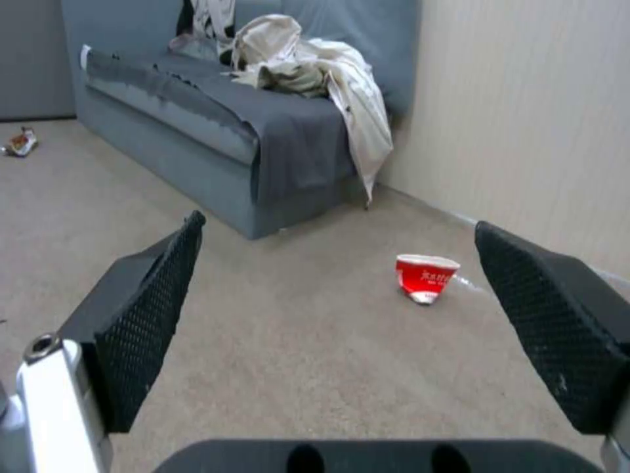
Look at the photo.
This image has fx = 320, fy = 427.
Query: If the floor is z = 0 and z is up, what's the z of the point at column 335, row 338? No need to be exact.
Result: About 0 cm
